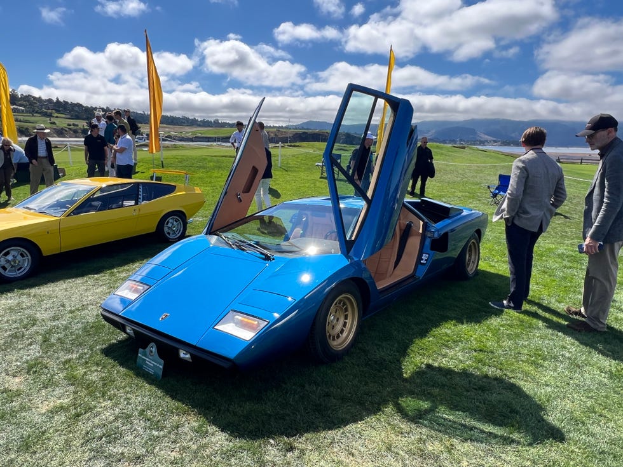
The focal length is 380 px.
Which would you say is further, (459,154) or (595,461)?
(459,154)

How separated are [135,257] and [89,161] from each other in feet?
16.5

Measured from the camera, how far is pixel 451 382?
2.83 meters

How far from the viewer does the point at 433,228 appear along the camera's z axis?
4.21 meters

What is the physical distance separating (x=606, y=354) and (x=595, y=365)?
10.9 inches

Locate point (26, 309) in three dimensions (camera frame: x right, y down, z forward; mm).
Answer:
(-2874, 769, 3875)

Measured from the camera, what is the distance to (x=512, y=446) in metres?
2.22

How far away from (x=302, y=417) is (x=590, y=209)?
3.26m

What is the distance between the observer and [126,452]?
2109 millimetres

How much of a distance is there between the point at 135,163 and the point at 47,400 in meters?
12.0

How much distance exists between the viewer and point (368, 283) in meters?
3.22

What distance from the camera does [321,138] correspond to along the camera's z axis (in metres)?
3.99

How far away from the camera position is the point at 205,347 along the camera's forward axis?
94.3 inches

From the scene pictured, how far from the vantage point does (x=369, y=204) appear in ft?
11.2

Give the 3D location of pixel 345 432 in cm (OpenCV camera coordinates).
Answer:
(20, 118, 228)

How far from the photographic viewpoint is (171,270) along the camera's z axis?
3129 millimetres

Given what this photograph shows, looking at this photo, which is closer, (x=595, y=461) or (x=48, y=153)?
(x=595, y=461)

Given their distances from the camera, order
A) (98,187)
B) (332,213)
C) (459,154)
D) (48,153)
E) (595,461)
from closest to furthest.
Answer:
(595,461) → (332,213) → (98,187) → (48,153) → (459,154)

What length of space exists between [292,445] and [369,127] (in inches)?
109

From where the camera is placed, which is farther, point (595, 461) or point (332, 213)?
point (332, 213)

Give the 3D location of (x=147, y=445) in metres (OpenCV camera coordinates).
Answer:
(-0.92, 1.19, 2.15)

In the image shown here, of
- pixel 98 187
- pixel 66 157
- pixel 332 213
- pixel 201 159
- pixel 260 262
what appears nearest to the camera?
pixel 260 262

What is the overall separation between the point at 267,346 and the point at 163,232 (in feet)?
14.9
